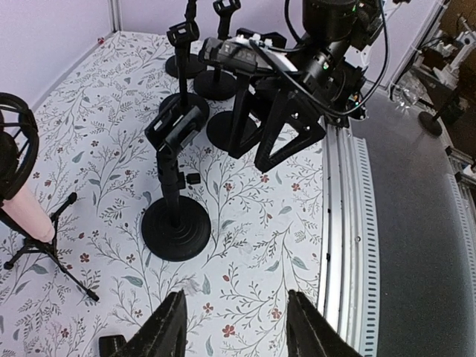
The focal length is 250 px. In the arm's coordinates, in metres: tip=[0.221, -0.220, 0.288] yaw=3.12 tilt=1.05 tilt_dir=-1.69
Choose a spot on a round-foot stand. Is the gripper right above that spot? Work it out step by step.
Round-foot stand: at (181, 243)
Going straight down, the gripper lands at: (204, 319)
Gap right in the picture ~ -0.041 m
Gap up in the picture ~ 0.112 m
Picture right, in the arm's axes = (cos(yaw), sin(yaw)) = (cos(3.12), sin(3.12)) = (-1.000, 0.022)
Picture up, in the arm's axes = (-sin(yaw), cos(yaw)) = (-0.022, -1.000)
Move = gap right * picture right + gap up * picture up = -0.041 * (-1.000, 0.022) + 0.112 * (-0.022, -1.000) = (0.039, -0.113) m
Target = tip + move = (0.221, -0.220) + (0.039, -0.113) = (0.260, -0.333) m
Distance to move = sqrt(0.039**2 + (-0.113)**2) = 0.120 m
Lined up (within 0.02 m)? 0.120 >= 0.02, so no
